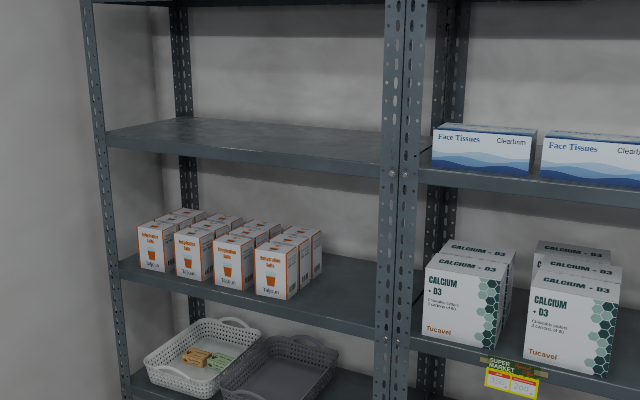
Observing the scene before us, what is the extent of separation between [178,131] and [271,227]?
38.5 centimetres

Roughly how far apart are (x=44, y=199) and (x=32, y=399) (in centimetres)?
59.2

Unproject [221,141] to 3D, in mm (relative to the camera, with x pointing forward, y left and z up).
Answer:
(1526, 259, 154)

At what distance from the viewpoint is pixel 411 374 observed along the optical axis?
6.034 feet

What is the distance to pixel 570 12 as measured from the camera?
1390 mm

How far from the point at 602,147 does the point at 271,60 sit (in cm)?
101.8

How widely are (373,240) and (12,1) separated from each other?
3.873 ft

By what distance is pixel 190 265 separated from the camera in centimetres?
164.8

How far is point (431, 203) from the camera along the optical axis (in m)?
1.661

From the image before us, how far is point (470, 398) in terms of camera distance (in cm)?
176.8

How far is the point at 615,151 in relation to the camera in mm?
1089

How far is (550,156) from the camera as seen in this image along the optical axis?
1.144 meters

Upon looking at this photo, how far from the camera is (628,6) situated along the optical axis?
133.5cm

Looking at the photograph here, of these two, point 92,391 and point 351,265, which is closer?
point 351,265

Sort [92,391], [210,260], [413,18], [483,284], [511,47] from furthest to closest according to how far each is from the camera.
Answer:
[92,391], [210,260], [511,47], [483,284], [413,18]

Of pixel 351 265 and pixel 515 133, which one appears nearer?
pixel 515 133

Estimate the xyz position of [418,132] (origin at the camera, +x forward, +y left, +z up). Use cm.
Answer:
(121.8, -20.6, 14.1)

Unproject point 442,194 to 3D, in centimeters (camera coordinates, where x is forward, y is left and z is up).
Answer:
(163.2, -34.4, 1.5)

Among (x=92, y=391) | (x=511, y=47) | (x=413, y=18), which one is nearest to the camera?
(x=413, y=18)

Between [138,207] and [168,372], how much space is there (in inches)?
22.19

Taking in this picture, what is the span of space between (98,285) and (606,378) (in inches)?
58.25

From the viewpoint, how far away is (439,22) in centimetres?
152.5

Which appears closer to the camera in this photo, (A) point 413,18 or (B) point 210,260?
(A) point 413,18
